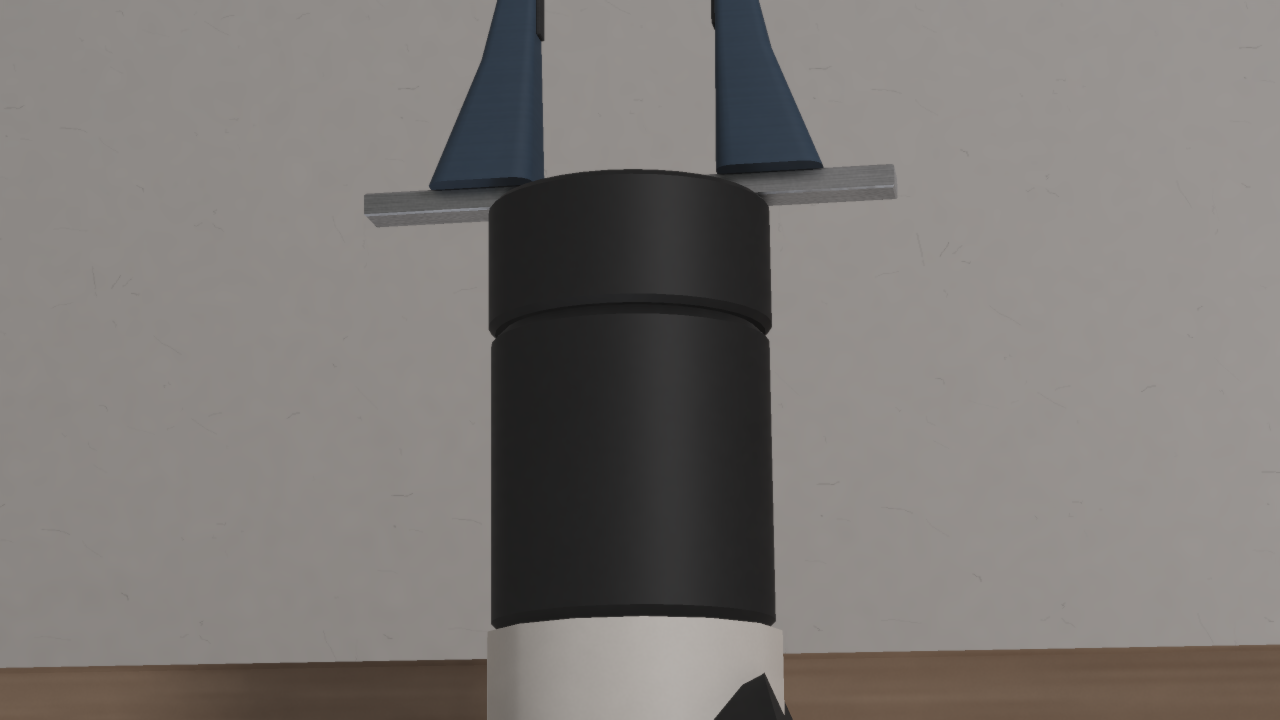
Estimate the distance between the camera and the spot at pixel (54,311). Answer: roughly 1.58 metres
How far is it from the spot at pixel (54,311) over to the spot at pixel (481,647)? Answer: roughly 0.33 metres
quick q: the spot at pixel (481,647) under 1 metre from the cam? Return a boolean. Answer: false
Tell me how far into the scene the spot at pixel (384,346) sits, measured from the camera. Answer: roughly 1.55 metres
Along the viewing direction, how far away is the spot at pixel (1236,603)? Answer: roughly 1.45 metres
When you look at this picture and think about how far things are from the camera, which would you say is nearer, the spot at pixel (1093,389) or the spot at pixel (583,399)? Answer: the spot at pixel (583,399)
Could you estimate how far the spot at pixel (587,551) is from the camera? Answer: roughly 0.62 metres
